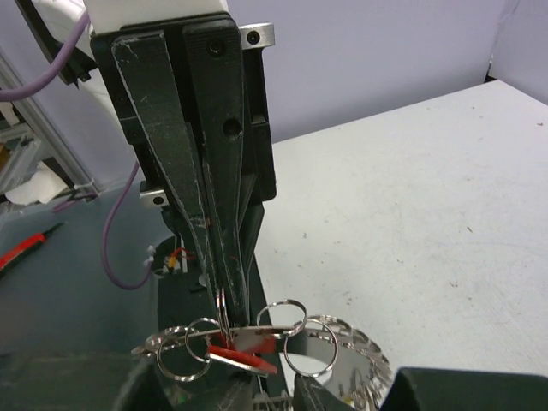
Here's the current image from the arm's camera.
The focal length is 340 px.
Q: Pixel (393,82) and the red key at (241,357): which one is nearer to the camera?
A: The nearer one is the red key at (241,357).
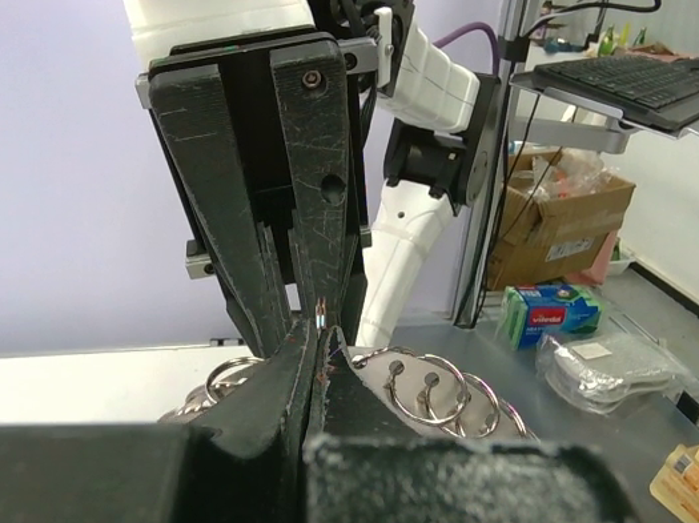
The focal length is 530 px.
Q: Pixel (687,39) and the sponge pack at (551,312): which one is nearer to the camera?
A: The nearer one is the sponge pack at (551,312).
